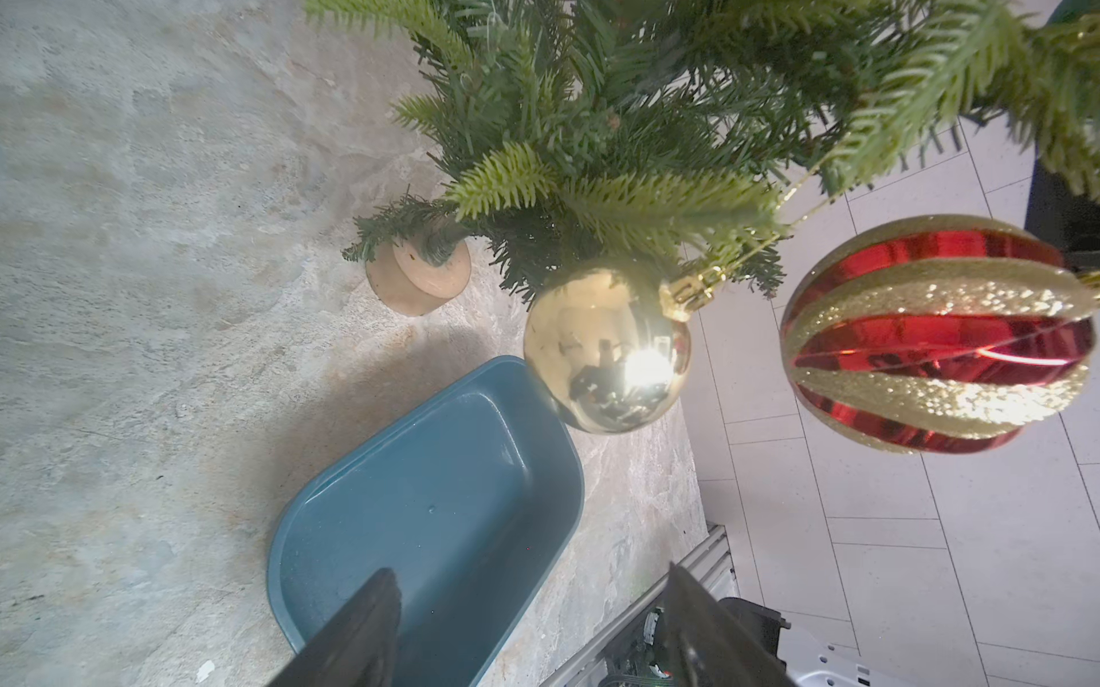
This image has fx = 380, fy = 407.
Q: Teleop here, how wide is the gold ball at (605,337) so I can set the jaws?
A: 4.7 centimetres
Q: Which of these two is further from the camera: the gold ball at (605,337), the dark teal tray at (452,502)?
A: The dark teal tray
